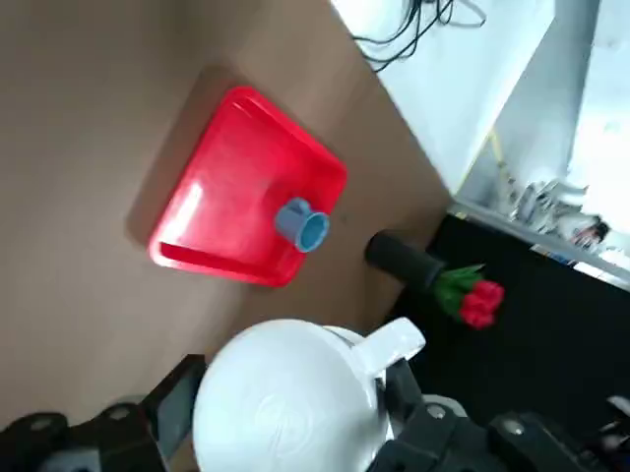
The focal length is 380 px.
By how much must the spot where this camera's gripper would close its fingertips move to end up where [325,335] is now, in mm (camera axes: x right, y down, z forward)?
(11, -19, -27)

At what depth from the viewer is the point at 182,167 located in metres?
0.50

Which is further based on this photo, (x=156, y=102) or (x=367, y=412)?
(x=156, y=102)

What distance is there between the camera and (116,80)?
1.305 ft

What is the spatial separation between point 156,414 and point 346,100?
2.160ft

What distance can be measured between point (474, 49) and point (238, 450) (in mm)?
1107

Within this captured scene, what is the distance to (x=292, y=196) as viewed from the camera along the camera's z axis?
2.276 ft

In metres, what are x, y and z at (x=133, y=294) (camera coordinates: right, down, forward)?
(-0.257, 0.075, 0.533)

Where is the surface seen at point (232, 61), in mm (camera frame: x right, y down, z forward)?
(-107, -231, 487)

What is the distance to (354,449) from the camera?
116 millimetres

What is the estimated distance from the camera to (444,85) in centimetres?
93.1

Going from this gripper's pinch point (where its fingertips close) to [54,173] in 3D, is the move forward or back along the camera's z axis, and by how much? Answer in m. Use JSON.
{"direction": "forward", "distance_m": 0.238}

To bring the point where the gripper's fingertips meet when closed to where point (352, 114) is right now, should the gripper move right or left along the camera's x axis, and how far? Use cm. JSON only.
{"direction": "right", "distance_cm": 7.6}

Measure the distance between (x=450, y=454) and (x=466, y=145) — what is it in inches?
49.34

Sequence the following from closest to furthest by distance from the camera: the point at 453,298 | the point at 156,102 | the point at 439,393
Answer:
the point at 156,102, the point at 453,298, the point at 439,393

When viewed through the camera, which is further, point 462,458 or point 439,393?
point 439,393

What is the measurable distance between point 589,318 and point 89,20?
123.2cm

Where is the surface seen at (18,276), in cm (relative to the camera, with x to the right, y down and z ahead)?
(-32.5, 3.9, 41.3)

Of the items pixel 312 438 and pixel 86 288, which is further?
pixel 86 288

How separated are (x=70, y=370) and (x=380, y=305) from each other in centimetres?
93.7

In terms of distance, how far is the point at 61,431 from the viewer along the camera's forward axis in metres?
0.10

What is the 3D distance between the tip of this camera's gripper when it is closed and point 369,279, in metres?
0.97

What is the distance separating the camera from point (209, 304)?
65.7 centimetres

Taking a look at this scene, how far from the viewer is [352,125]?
0.73 metres

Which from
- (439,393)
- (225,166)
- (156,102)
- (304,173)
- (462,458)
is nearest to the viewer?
(462,458)

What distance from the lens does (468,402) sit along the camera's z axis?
1137 mm

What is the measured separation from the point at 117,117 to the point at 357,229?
615mm
